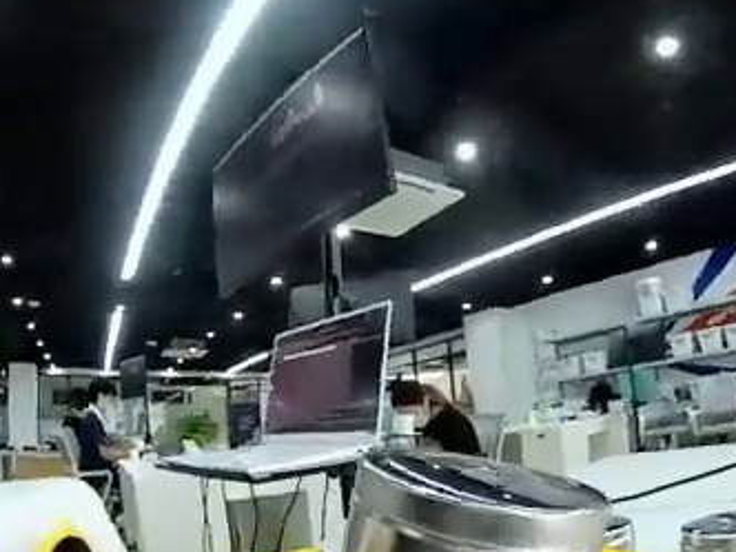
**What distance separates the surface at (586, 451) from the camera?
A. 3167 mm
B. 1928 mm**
A

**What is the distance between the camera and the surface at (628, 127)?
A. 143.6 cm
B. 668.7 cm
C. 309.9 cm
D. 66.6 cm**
C

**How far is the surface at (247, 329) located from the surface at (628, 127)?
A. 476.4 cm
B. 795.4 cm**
A

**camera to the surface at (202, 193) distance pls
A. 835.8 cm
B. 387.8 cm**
B

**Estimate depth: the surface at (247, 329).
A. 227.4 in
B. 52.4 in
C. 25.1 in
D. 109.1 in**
A

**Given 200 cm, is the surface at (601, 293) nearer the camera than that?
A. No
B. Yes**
A

